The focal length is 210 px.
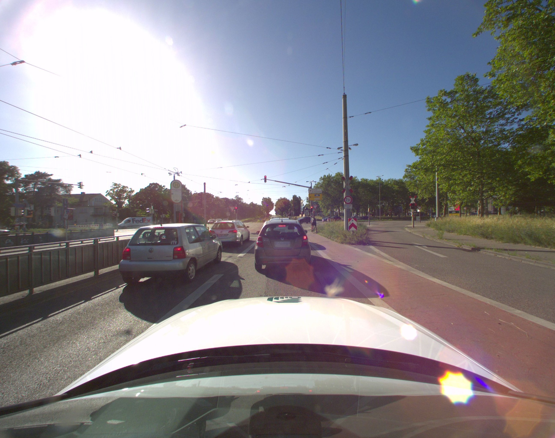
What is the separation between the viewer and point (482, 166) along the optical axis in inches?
719

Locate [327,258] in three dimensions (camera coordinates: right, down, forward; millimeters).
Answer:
(1724, 1511, 7709)

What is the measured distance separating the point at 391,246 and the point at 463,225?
12.2 m

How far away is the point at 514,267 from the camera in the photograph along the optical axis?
20.5 ft

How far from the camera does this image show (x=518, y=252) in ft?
26.2

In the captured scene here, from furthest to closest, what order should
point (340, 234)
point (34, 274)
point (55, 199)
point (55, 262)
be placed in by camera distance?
point (55, 199) → point (340, 234) → point (55, 262) → point (34, 274)

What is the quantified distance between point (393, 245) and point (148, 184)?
72.5 m

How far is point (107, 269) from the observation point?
240 inches

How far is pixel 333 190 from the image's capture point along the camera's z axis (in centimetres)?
7615

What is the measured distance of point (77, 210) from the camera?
212ft

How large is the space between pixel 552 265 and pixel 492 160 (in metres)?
16.3

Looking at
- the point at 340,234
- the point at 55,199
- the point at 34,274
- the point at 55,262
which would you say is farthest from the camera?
the point at 55,199

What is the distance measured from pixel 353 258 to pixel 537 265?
5.56 metres

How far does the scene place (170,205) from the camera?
64450 millimetres

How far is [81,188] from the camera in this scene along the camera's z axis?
27791 mm

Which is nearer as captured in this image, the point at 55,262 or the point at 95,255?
the point at 55,262

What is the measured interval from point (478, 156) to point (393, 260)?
21202mm

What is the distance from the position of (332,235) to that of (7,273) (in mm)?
14379

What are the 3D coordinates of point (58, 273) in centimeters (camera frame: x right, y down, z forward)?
(-497, 123, 462)

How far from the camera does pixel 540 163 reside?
1834 cm

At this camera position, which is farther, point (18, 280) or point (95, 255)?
point (95, 255)

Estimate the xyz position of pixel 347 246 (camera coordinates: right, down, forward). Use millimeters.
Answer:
(3590, 1521, 11335)

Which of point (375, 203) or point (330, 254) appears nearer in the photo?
point (330, 254)
